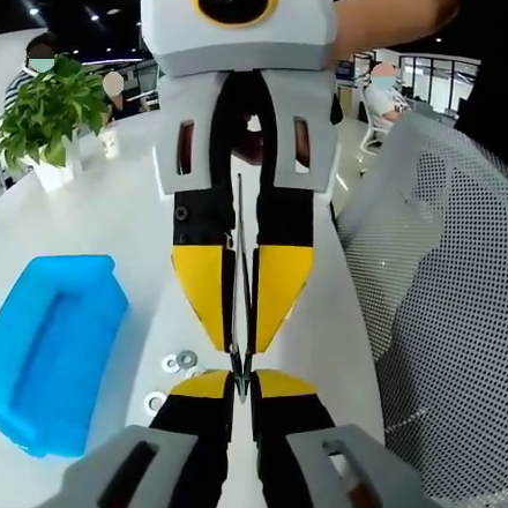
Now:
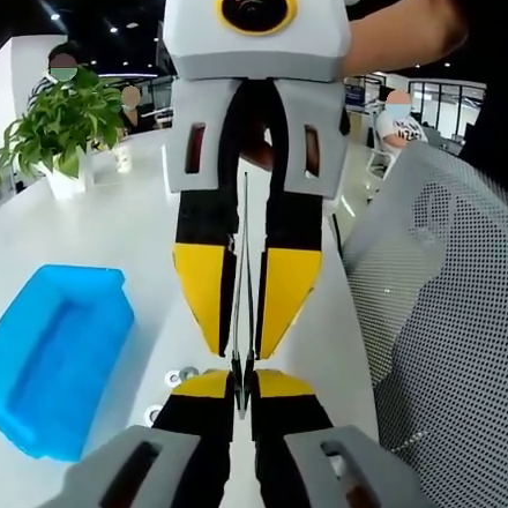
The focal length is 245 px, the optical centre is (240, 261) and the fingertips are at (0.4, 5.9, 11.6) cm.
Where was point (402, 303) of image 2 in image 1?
[400, 275]
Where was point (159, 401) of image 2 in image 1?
[158, 388]
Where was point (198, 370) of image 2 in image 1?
[195, 355]
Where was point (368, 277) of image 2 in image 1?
[365, 250]
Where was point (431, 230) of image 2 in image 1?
[428, 201]
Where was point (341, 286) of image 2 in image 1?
[338, 263]
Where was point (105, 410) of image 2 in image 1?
[104, 398]
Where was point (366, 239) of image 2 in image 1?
[361, 213]
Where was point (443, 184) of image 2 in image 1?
[440, 154]
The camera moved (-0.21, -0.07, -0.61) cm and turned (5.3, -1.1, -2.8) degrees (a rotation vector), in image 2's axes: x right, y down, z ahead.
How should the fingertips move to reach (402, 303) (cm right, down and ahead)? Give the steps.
Match in image 1: (400, 275)
Lens distortion: too large to triangulate
Depth ≈ 19.1 cm
Right of the camera ≈ 15.3 cm
Down from the camera ≈ 3.9 cm
Offset = (right, down, depth) - fingertips = (15.3, 3.9, 19.1) - (0.4, 5.9, 11.6) = (14.9, -2.0, 7.5) cm
Is that point where the fingertips would close? no
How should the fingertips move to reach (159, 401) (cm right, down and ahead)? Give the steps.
Match in image 1: (158, 388)
Lens distortion: too large to triangulate
Depth ≈ 15.2 cm
Right of the camera ≈ -5.9 cm
Down from the camera ≈ 10.3 cm
Offset = (right, down, depth) - fingertips = (-5.9, 10.3, 15.2) - (0.4, 5.9, 11.6) = (-6.3, 4.4, 3.6) cm
Is that point where the fingertips would close? no
